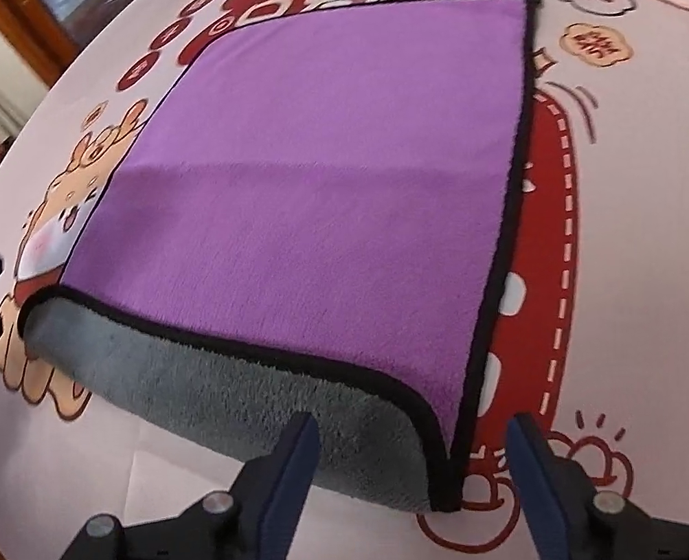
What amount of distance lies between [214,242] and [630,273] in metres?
0.206

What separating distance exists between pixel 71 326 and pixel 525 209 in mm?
258

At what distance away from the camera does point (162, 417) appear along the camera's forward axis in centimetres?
17.4

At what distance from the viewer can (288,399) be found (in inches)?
6.08

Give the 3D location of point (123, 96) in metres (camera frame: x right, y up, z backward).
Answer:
(-0.238, 0.193, -0.369)

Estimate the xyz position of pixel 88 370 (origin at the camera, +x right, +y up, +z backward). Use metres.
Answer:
(-0.144, -0.045, -0.197)

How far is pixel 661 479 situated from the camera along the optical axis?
113mm

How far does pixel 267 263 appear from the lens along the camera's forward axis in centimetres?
20.3

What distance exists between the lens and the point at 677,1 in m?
0.213

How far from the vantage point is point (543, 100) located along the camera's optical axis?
20.5 cm

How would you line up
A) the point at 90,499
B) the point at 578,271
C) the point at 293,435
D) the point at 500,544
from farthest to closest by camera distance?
the point at 90,499
the point at 578,271
the point at 500,544
the point at 293,435

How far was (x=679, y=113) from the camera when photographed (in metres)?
0.175

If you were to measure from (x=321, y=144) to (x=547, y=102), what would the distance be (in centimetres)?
13.1

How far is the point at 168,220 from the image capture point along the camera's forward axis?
24.2cm

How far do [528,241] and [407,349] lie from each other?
0.236ft

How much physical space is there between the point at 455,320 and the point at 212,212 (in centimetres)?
14.9

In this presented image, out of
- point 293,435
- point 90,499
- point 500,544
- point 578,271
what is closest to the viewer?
point 293,435

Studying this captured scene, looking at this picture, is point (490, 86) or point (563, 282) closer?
point (563, 282)

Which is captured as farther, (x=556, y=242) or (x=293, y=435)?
(x=556, y=242)

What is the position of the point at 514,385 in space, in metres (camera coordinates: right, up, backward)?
(0.065, -0.041, -0.148)

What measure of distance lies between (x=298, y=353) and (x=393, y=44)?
21.6cm

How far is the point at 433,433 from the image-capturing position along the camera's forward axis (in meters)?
0.130

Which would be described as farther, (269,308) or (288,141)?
(288,141)
